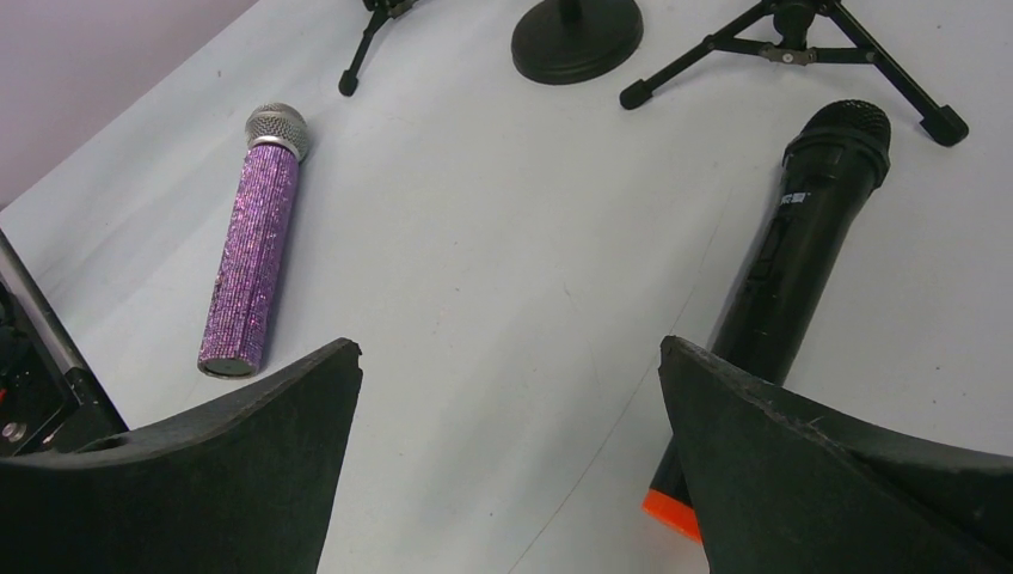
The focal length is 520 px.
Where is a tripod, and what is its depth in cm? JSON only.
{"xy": [933, 113], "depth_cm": 28.8}
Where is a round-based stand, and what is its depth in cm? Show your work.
Position in the image: (578, 36)
Endpoints: (513, 42), (639, 42)
Apparent span = 639 - 513 = 126 px
Real span ≈ 10.6 cm
Depth = focal length × real span / apparent span = 520 × 10.6 / 126 = 43.7 cm
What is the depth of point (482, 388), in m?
0.296
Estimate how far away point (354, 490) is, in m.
0.285
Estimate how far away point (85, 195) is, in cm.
52.9
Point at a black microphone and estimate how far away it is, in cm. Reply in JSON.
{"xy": [835, 164], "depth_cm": 25.7}
